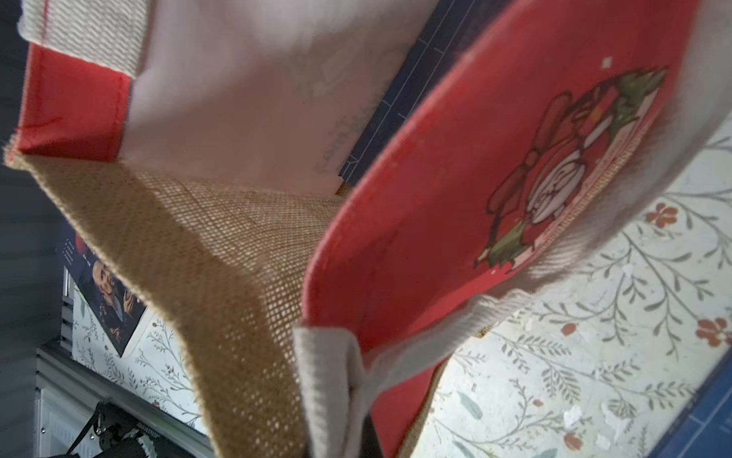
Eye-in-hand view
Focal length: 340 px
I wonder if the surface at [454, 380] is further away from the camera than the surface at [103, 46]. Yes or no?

yes

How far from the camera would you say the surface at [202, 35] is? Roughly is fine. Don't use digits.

fourteen centimetres

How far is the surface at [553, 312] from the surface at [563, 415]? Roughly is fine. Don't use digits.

seven centimetres

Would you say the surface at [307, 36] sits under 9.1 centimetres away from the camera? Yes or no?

no

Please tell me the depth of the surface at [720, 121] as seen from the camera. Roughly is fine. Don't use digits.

twenty-two centimetres

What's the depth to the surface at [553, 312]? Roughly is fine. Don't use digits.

twenty-seven centimetres

